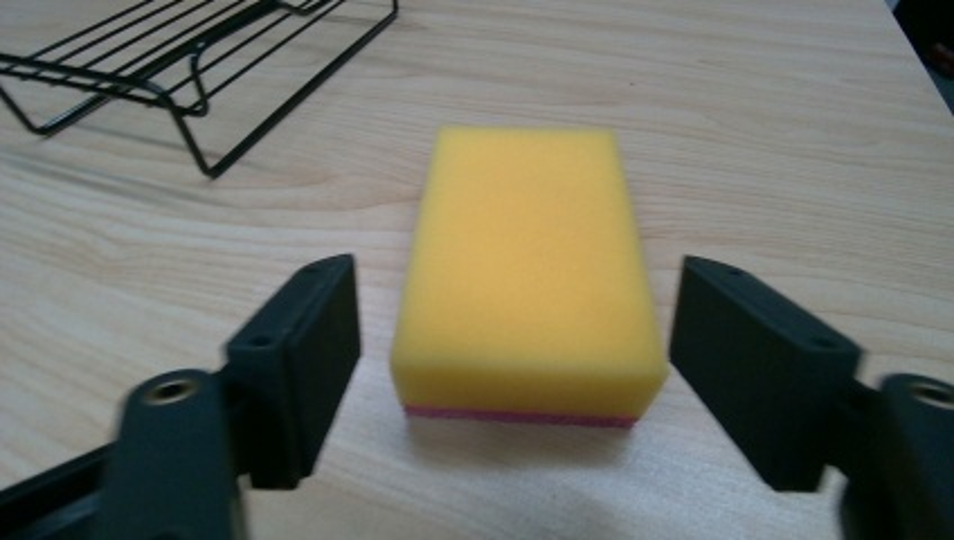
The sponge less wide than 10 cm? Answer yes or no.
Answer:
yes
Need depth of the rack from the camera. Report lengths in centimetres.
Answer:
29.5 cm, roughly.
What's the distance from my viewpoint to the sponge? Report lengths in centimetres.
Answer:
Roughly 12.7 cm.
